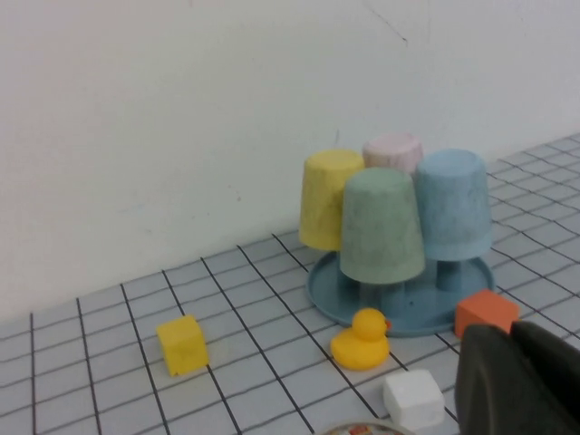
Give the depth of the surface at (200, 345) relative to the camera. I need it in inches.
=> 19.0 inches
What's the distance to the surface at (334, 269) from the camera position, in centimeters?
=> 61.9 centimeters
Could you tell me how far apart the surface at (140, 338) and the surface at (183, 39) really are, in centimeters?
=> 31.0 centimeters
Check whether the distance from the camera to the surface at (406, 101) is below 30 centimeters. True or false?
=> false
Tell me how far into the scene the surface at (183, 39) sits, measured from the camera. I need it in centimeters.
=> 58.2 centimeters
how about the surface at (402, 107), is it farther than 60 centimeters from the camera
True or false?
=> true
